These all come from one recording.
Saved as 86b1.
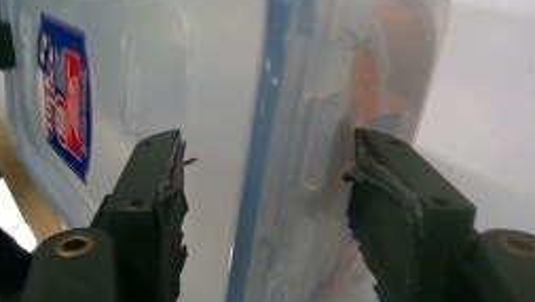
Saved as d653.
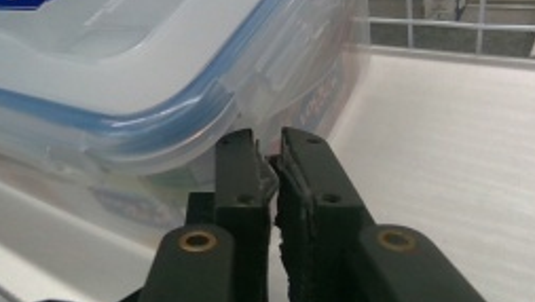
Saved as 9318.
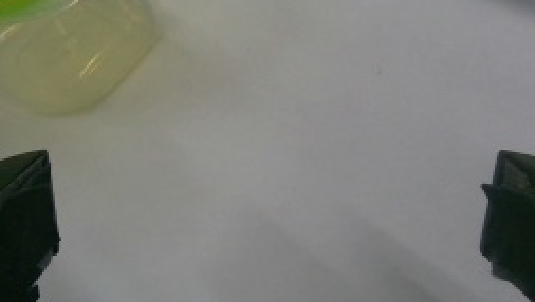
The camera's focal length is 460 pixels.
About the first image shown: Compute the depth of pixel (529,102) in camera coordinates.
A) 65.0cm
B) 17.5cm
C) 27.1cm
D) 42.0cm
B) 17.5cm
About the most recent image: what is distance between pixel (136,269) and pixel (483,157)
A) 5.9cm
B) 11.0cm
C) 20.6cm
B) 11.0cm
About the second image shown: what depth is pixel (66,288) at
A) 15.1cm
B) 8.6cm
A) 15.1cm
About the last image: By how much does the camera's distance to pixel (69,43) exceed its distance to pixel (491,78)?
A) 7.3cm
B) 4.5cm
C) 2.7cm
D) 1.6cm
C) 2.7cm
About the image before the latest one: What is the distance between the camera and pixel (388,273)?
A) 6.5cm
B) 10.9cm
A) 6.5cm
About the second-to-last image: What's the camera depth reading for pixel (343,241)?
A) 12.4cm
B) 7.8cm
B) 7.8cm
